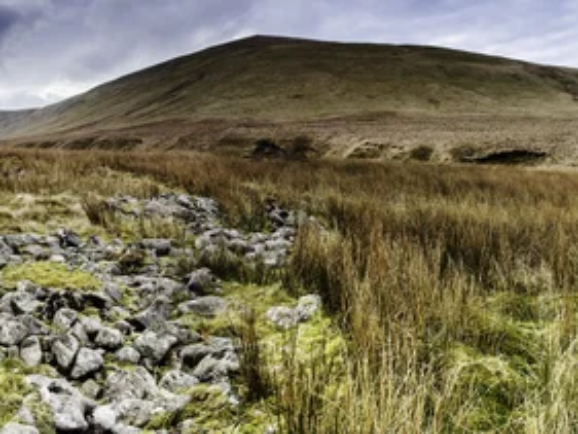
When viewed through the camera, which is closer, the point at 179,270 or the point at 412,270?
the point at 412,270

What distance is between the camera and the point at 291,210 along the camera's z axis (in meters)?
8.85

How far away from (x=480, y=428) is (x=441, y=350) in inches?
24.4

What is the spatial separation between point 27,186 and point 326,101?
58418mm

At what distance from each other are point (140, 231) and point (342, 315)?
363 cm

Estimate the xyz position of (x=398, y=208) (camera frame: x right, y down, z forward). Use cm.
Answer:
(162, -13, 817)

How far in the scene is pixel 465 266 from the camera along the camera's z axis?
16.4ft

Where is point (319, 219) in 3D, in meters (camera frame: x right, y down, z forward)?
(0.45, 0.03, 8.26)

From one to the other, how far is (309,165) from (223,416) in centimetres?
1686

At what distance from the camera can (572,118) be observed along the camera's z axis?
46343mm

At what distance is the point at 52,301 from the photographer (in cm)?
355

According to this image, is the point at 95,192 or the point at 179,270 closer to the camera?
the point at 179,270

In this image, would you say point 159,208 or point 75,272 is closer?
point 75,272

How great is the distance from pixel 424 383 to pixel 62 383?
66.1 inches

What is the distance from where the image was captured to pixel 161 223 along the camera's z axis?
683 centimetres

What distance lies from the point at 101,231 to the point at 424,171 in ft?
39.8

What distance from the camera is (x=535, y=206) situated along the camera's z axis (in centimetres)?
933

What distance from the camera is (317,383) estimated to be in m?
2.33

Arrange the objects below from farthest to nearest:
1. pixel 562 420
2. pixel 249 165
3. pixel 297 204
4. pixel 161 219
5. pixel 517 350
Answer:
1. pixel 249 165
2. pixel 297 204
3. pixel 161 219
4. pixel 517 350
5. pixel 562 420

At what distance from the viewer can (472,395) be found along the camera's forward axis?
8.24 ft

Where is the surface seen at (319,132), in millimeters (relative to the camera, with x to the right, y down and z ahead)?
(2121, -6082, 38692)

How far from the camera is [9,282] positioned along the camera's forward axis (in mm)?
4108

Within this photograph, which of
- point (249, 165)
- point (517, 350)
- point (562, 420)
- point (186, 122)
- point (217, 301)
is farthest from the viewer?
point (186, 122)
